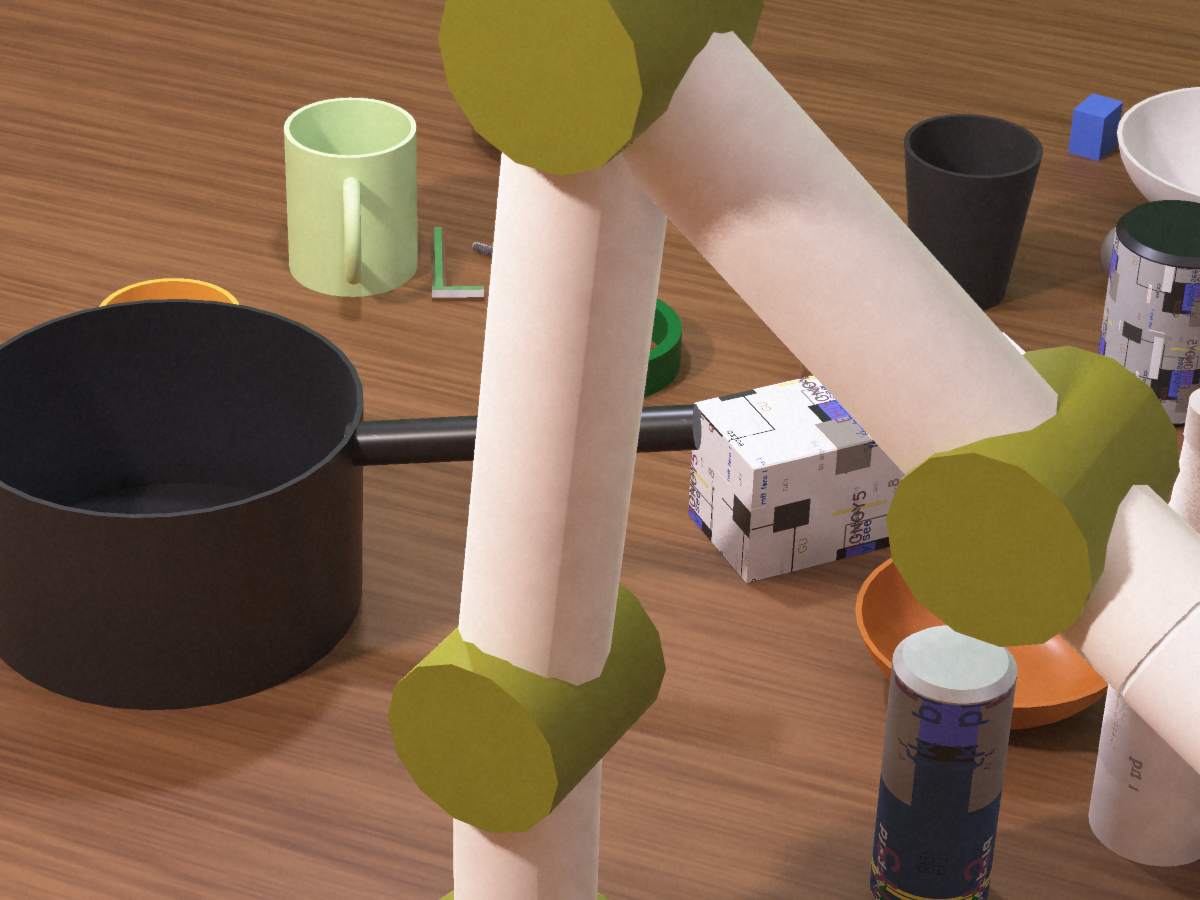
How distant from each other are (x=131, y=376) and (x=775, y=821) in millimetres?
426

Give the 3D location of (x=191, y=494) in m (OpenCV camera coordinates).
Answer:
(-0.218, 0.024, 1.541)

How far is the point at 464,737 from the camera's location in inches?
43.47

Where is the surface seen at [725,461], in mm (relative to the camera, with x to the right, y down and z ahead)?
(65, 6, 1483)

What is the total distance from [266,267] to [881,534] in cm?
45.3

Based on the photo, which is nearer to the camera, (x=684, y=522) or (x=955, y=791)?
(x=955, y=791)

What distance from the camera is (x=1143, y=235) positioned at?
62.54 inches

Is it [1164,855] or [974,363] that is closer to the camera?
[974,363]

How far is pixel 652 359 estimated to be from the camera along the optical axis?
1.63m

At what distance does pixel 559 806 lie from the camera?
3.720ft

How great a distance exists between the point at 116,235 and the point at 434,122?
0.820 ft

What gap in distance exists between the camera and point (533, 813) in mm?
1104

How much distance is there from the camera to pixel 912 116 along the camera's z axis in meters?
1.95

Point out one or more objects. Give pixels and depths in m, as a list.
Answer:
- cup (971,196): 1.677 m
- hex key (440,274): 1.738 m

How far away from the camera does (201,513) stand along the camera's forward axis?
4.372ft

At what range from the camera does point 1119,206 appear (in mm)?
1849

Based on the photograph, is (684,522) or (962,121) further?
(962,121)

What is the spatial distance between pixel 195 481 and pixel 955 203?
0.47m
